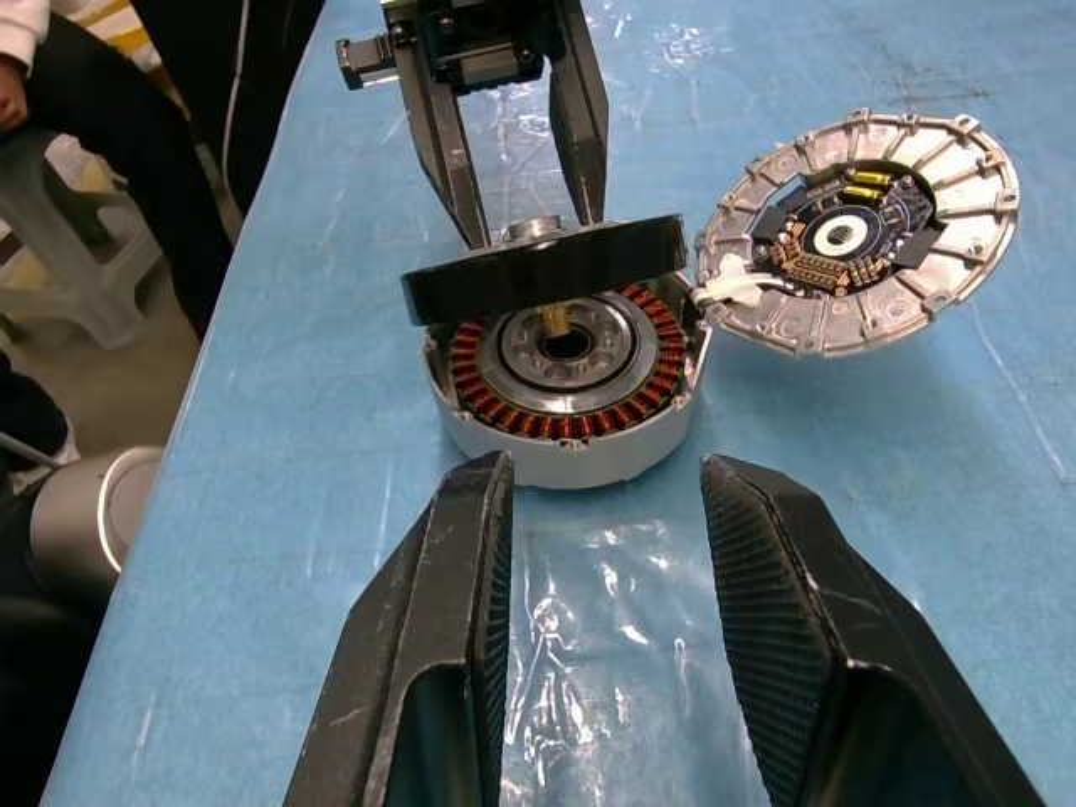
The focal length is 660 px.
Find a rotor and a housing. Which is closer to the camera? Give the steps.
Rotor: at (547, 274), depth: about 14.8 cm
Housing: at (564, 395), depth: about 20.1 cm
Comparison: 14.8 < 20.1
Answer: rotor
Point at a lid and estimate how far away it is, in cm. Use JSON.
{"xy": [863, 227], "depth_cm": 19.8}
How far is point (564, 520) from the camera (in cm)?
21.8
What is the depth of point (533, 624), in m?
0.197
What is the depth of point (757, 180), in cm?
22.4
